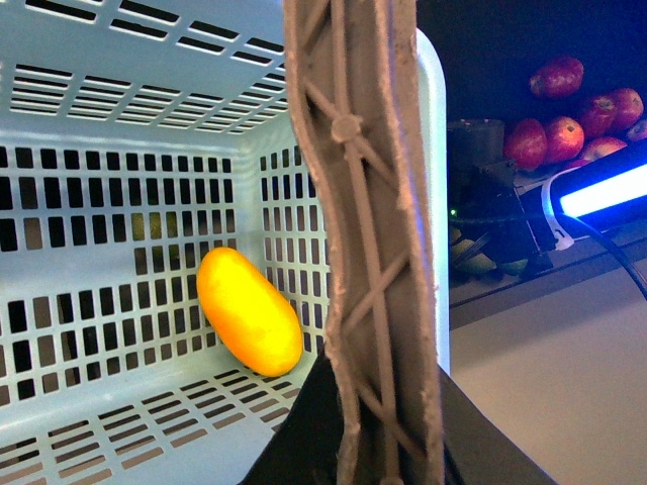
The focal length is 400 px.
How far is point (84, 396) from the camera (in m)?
0.294
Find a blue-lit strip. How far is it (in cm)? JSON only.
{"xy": [607, 186], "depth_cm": 36.3}
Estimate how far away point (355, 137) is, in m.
0.071
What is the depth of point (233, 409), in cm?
28.4
